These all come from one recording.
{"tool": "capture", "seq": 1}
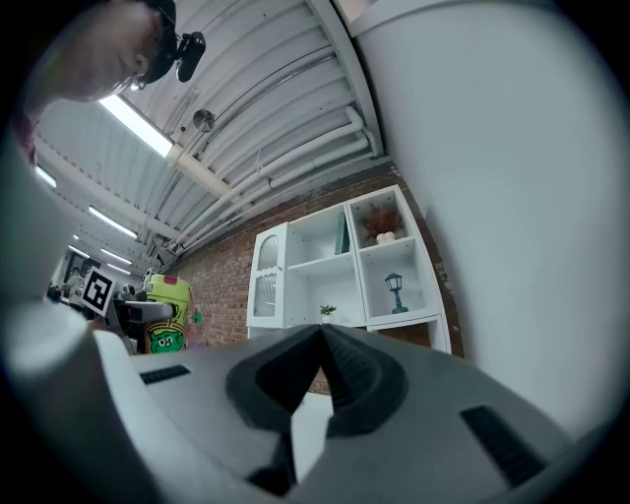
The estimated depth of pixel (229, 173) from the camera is 5 ft.
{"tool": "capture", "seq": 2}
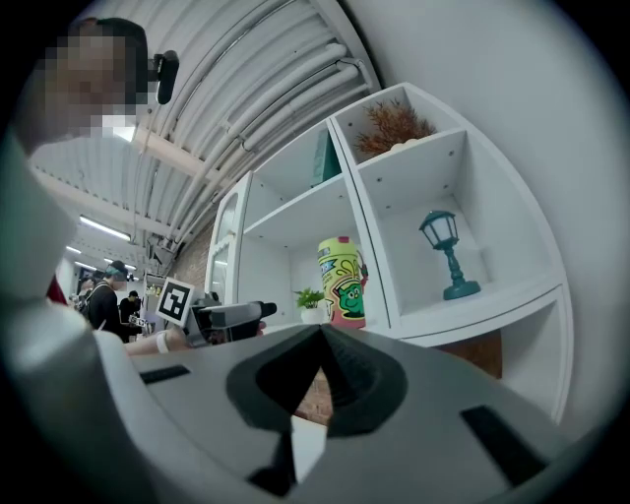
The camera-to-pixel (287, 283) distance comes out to 2 ft.
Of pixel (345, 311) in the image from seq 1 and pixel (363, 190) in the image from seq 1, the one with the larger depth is pixel (363, 190) in the image from seq 1.
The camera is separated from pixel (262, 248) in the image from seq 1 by 3 ft.
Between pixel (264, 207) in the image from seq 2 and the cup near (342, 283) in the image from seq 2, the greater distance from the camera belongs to pixel (264, 207) in the image from seq 2.
